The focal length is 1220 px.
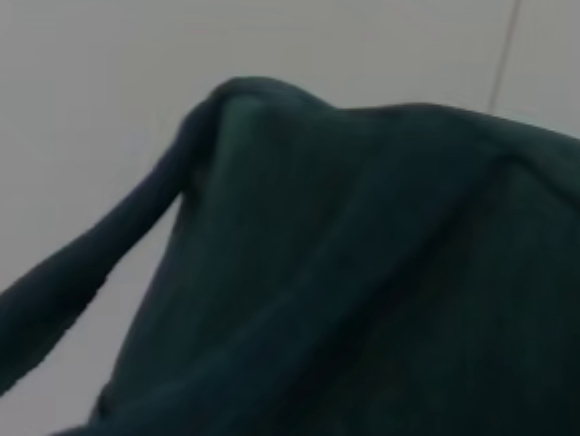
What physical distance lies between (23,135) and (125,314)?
0.10 metres

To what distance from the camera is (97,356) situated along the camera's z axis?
498 millimetres

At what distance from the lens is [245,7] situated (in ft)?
1.65

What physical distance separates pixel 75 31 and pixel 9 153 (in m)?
0.05

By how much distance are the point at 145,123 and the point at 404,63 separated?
159 mm

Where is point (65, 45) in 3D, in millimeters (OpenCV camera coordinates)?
(-82, -63, 443)

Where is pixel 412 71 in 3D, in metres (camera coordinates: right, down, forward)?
(0.060, -0.072, 0.593)

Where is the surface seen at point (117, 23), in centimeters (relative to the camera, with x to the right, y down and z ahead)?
(-6.5, -7.3, 45.7)

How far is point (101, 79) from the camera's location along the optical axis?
1.508 ft

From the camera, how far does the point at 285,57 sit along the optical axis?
1.730 ft

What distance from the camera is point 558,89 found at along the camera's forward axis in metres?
0.69

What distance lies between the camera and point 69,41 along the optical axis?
444 mm

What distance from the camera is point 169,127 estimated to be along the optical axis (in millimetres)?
490

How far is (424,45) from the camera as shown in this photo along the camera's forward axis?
0.59 metres

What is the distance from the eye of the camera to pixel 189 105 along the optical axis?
19.47 inches
